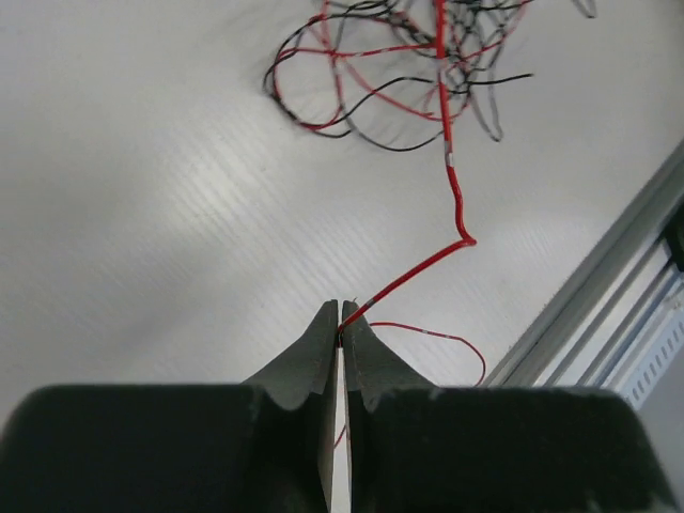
Operator: Give me the direct distance from the spot at pixel (79, 90) to the spot at pixel (115, 355). I need it in centimetres.
Robot: Somewhere around 11.9 centimetres.
Operator: Give me the direct distance from the spot at pixel (404, 236) to the spot at pixel (658, 201). I need it in centimetres.
Robot: Somewhere around 27.7 centimetres.
Operator: Give me the direct distance from the spot at pixel (514, 266) to the spot at pixel (522, 156). I need it in centimetres.
Robot: Somewhere around 7.7 centimetres.
Operator: For this image, determine the depth of the spot at pixel (79, 90). I need it in centimetres.
Robot: The spot at pixel (79, 90) sits about 17.7 centimetres away.
Operator: Let me know the depth of the spot at pixel (115, 355). I need it in centimetres.
Robot: Depth: 19.6 centimetres.
Operator: what is distance of the spot at pixel (658, 201) to the camera
I need it in centimetres.
Robot: Roughly 36.0 centimetres.
